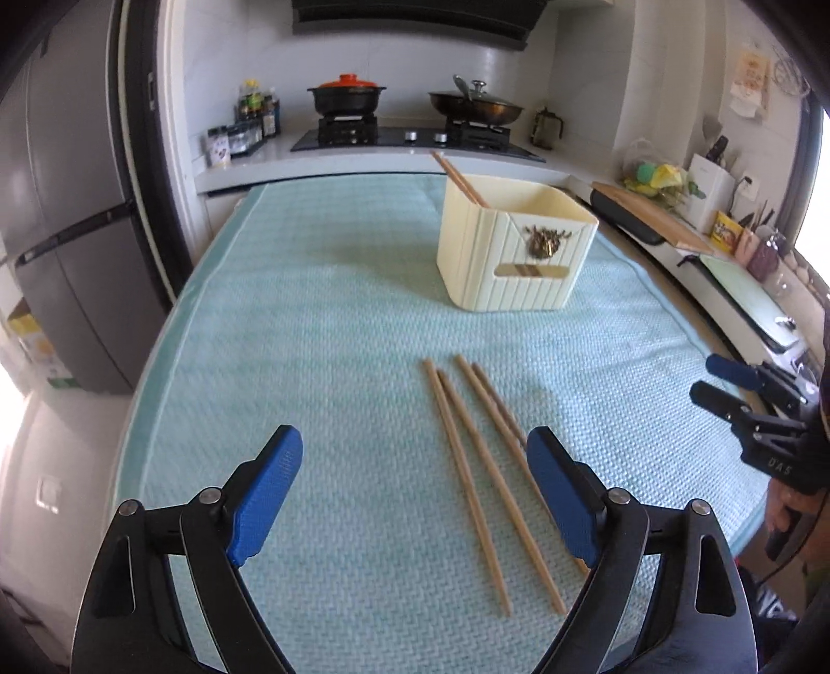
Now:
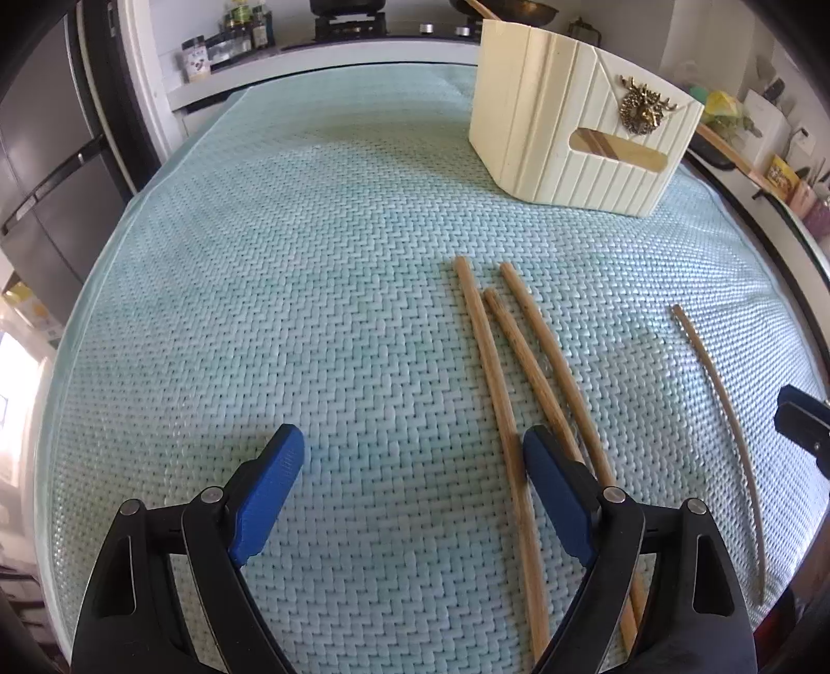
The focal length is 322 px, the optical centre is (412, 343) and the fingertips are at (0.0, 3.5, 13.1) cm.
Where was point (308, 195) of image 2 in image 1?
[333, 306]
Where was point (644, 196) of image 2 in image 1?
[554, 296]
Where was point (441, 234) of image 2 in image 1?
[415, 337]
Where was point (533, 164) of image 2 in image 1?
[471, 289]
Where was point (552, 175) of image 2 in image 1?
[484, 294]
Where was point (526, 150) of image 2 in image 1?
[467, 280]
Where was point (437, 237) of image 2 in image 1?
[412, 338]
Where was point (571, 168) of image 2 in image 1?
[496, 288]
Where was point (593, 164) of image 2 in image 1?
[512, 283]
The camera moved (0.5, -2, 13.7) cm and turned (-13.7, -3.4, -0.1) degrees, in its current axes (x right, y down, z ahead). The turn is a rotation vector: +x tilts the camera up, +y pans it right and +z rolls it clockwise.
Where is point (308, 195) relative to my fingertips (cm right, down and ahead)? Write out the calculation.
In image 1: (333, 306)
Lens distortion: too large to triangulate
Estimated depth: about 20.2 cm
Right of the camera: about -7.3 cm
Down from the camera: about -10.5 cm
Offset = (right, down, depth) - fingertips = (-7.3, -10.5, 20.2) - (0.0, 3.5, 13.1) = (-7.3, -14.0, 7.1) cm
Would the fingertips close on that exact spot? no
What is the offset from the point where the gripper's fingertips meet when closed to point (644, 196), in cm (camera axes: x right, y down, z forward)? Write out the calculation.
In image 1: (554, 296)
Lens distortion: too large to triangulate
Estimated depth: about 19.0 cm
Right of the camera: about 18.9 cm
Down from the camera: about -11.9 cm
Offset = (right, down, depth) - fingertips = (18.9, -11.9, 19.0) - (0.0, 3.5, 13.1) = (18.9, -15.4, 5.9) cm
Would the fingertips close on that exact spot? no
